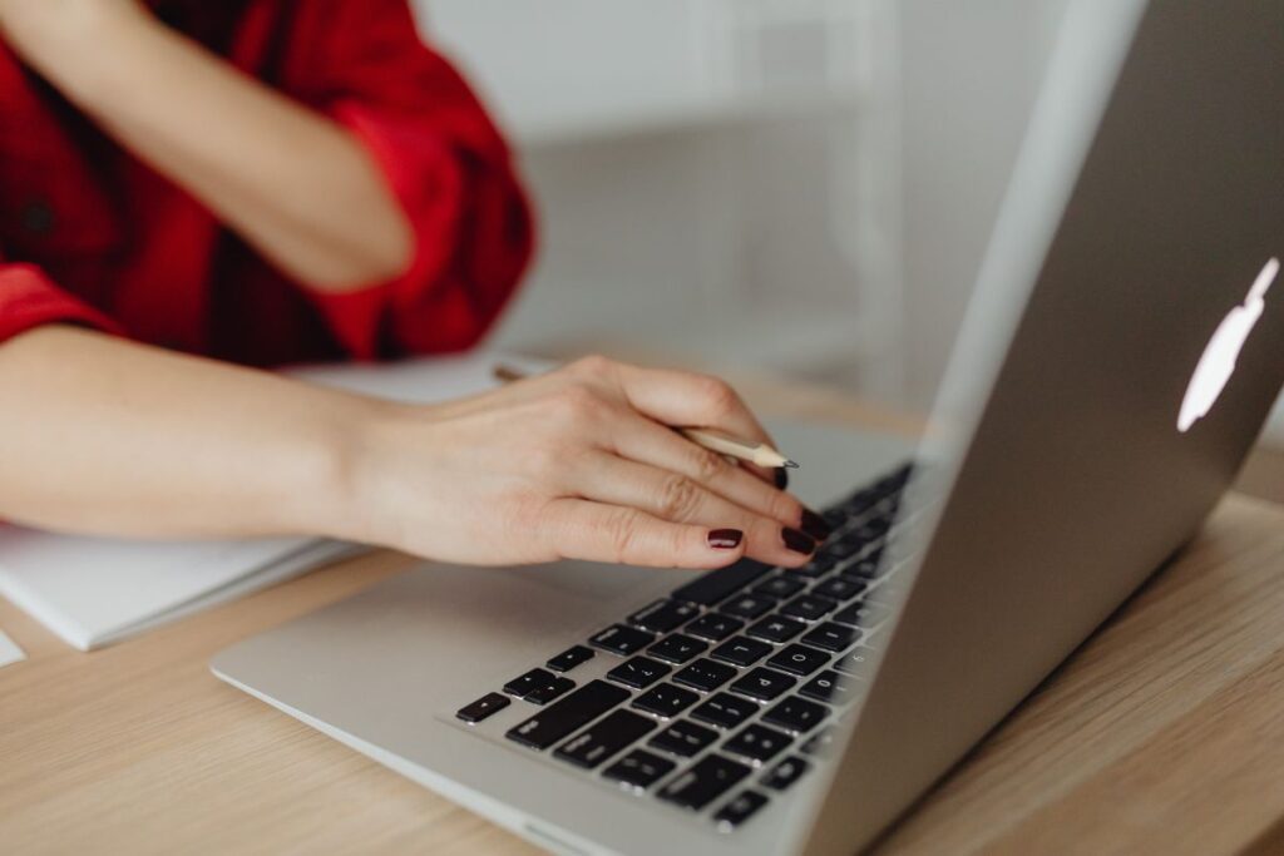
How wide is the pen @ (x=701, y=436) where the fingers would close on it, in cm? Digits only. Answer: 0.7
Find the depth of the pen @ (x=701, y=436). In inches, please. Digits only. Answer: 35.4
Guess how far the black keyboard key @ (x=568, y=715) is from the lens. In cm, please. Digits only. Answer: 78.3
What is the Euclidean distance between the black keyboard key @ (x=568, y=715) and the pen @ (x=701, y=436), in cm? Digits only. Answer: 16.6
